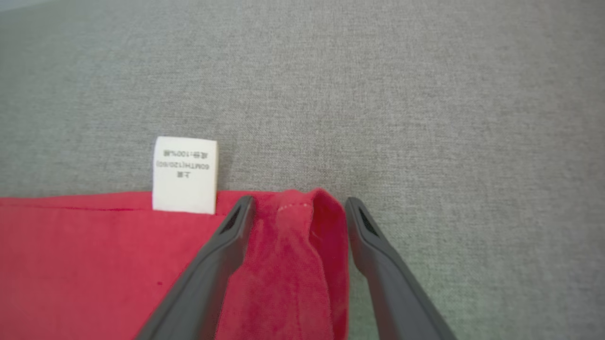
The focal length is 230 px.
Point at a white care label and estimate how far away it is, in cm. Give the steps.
Pixel: (185, 156)
Edge pixels: (182, 211), (187, 138)
Apparent size = √((187 - 182)² + (211 - 138)²) = 73 px
Physical size ≈ 3.2 cm
Depth = focal length · physical size / apparent size = 230 · 3.2 / 73 = 10.1 cm
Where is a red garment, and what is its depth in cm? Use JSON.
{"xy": [97, 253], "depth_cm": 10.2}
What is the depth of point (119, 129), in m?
0.13
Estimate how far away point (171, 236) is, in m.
0.10
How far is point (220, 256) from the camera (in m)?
0.07
